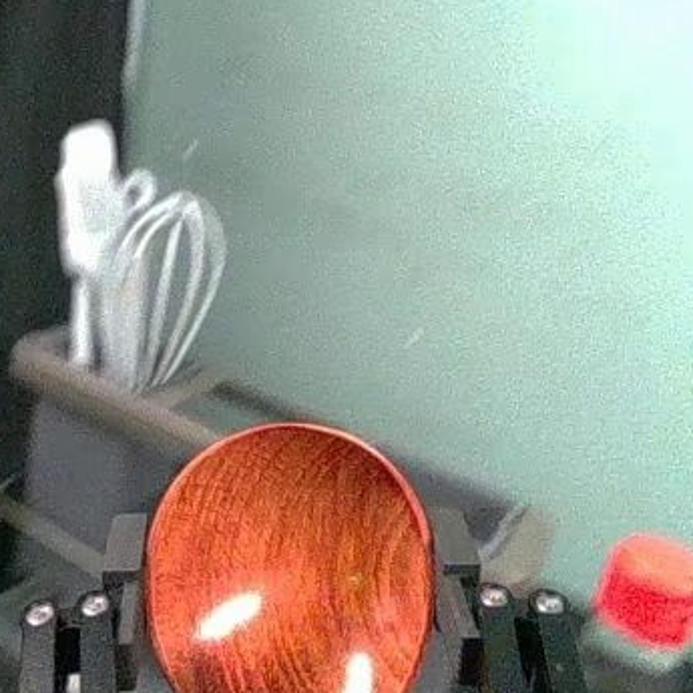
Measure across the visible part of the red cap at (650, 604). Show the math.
Real size ~ 3.5 cm
Endpoints: (638, 640), (672, 540)
Size in the image = sqrt((672 - 638)**2 + (640 - 540)**2) = 106 px
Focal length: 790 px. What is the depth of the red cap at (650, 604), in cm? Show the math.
Depth = focal length * real size / size in the image = 790 * 3.5 / 106 = 26.1 cm
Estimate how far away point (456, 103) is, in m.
0.809
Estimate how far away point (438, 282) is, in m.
0.845
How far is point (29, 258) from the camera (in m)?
1.010
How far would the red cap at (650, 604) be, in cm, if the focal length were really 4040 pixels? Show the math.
Depth = focal length * real size / size in the image = 4040 * 3.5 / 106 = 133.4 cm
